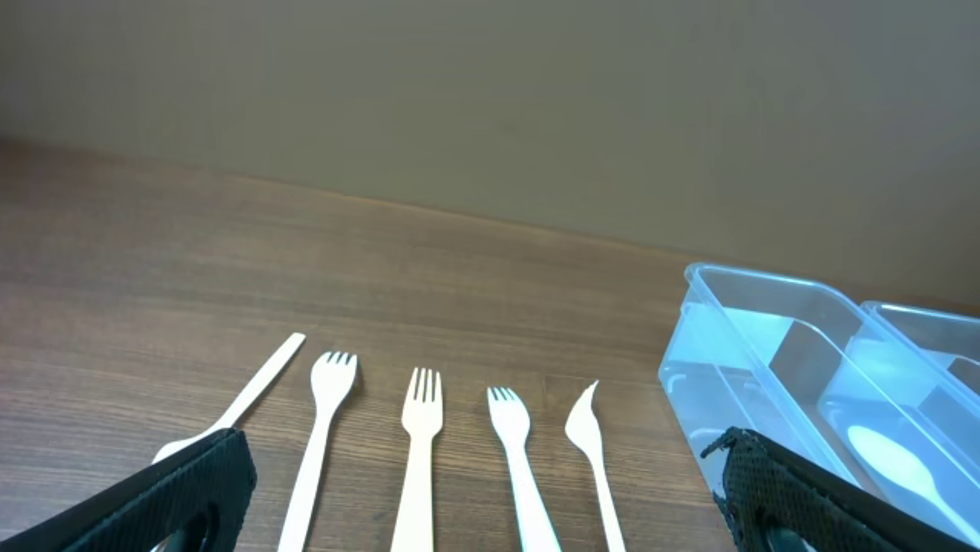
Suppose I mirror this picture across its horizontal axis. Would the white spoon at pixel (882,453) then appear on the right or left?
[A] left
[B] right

B

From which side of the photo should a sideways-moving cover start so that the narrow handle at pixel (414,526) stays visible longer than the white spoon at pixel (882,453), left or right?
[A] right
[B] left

A

